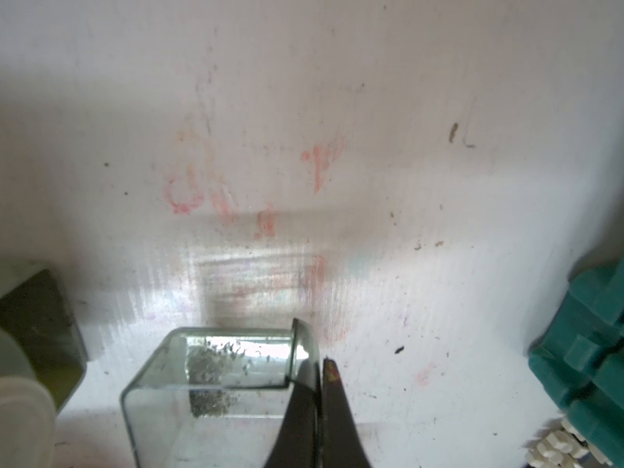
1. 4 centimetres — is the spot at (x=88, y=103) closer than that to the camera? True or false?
False
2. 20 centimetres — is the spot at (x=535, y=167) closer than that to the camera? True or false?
True
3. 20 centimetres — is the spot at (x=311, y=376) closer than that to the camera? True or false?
True
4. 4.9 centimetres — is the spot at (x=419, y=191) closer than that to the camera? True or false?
False
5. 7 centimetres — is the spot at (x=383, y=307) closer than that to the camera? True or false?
False
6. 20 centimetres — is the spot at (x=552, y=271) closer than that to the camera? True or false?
True
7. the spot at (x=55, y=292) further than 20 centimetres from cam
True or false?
False
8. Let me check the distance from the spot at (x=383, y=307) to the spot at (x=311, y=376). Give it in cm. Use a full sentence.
A straight line from the spot at (x=383, y=307) to the spot at (x=311, y=376) would be 6.0 centimetres long.
